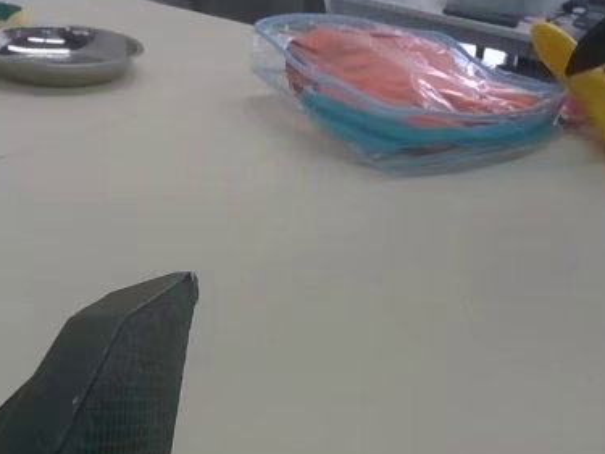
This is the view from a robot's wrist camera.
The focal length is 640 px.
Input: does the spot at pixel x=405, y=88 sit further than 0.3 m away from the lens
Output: Yes.
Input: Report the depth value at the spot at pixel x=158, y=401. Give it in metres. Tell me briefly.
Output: Depth: 0.083 m.
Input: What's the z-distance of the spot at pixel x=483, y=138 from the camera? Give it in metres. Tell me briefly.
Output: 0.464 m or so.
